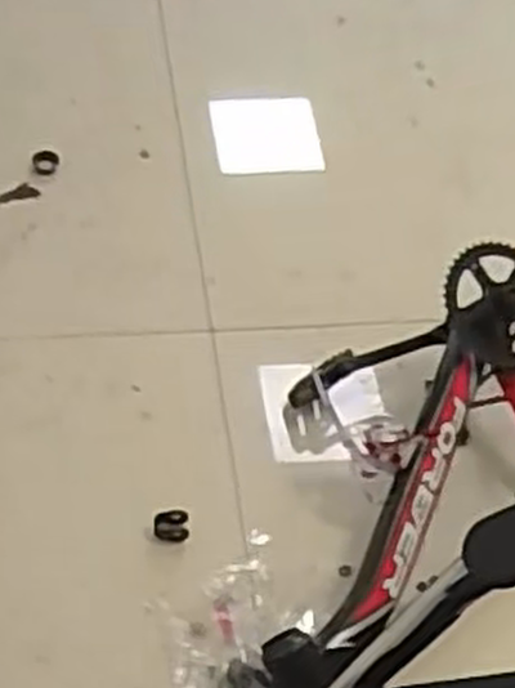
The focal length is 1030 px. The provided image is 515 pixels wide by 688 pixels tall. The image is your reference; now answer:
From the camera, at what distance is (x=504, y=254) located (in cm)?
136.0

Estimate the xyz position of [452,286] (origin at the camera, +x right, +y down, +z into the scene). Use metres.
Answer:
(0.237, -0.066, 1.336)

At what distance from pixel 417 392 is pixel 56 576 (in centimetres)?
59.1

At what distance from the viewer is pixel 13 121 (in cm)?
170.0

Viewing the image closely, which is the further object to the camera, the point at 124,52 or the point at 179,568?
the point at 124,52

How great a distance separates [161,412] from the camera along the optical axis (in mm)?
1362

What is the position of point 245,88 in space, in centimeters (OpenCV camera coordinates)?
(-3.0, -47.5, 205.3)

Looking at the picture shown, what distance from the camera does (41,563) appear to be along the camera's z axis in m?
1.221

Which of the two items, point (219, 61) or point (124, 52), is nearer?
point (124, 52)

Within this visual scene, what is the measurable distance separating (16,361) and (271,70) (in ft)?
2.935

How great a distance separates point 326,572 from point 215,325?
0.453 m

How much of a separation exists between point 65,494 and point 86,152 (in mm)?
637

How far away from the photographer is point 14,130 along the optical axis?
5.559ft

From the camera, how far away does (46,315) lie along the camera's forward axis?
57.52 inches

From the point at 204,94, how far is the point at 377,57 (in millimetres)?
322

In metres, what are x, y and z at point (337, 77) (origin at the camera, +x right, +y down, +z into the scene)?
(0.137, -0.469, 1.975)

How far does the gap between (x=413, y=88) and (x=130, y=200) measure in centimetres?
61.0

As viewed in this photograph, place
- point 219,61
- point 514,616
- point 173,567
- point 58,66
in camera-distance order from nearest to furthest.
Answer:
1. point 173,567
2. point 514,616
3. point 58,66
4. point 219,61

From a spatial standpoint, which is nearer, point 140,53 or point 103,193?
point 103,193

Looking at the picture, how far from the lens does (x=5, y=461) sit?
1.303 m

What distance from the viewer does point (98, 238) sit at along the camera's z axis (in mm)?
1569

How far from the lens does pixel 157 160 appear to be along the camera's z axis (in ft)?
5.624

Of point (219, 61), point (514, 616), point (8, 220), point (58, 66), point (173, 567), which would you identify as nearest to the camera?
point (173, 567)
